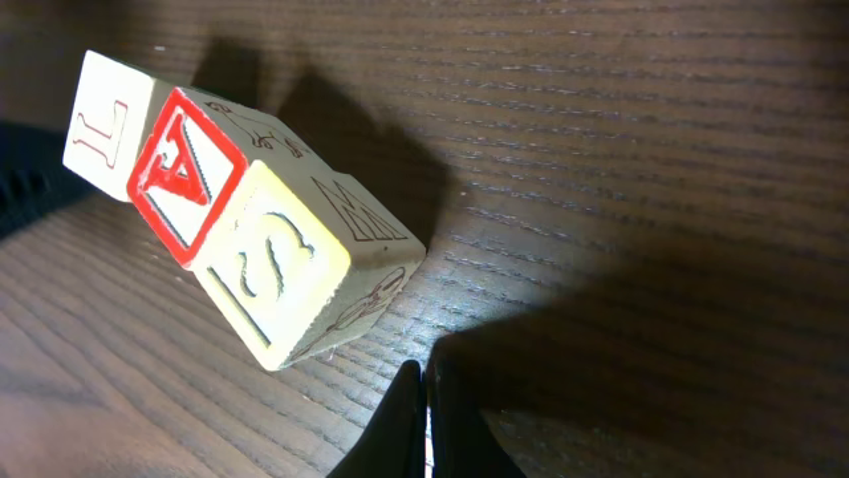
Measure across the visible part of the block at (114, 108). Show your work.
Physical size ≈ 3.0 cm
Edge pixels: (86, 180), (131, 66)
Apparent size = sqrt((131 - 86)^2 + (180 - 66)^2) = 123 px
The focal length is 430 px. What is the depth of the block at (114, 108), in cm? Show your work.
Depth = focal length * physical size / apparent size = 430 * 3.0 / 123 = 10.5 cm
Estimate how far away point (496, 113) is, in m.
0.092
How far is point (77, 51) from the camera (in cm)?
15.9
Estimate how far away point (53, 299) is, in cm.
16.9
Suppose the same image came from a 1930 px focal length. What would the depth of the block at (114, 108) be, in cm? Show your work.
Depth = focal length * physical size / apparent size = 1930 * 3.0 / 123 = 47.1 cm
